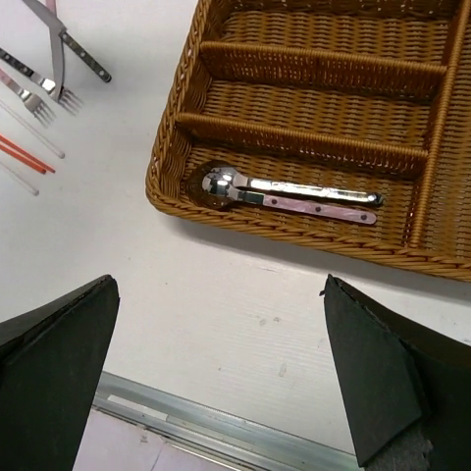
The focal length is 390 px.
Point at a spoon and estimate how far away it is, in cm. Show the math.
Location: (239, 181)
Edges: (212, 171), (378, 205)
Size in pixels = √((378 - 212)² + (205 - 171)²) = 169 px
True size ≈ 17.9 cm
Distance = focal length × true size / size in pixels = 390 × 17.9 / 169 = 41.3 cm
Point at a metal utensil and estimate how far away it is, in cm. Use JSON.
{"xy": [36, 107], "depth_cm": 54.0}
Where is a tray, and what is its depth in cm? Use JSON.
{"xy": [414, 102], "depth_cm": 39.7}
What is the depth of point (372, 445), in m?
0.098
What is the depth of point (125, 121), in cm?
49.6
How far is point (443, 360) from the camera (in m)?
0.072
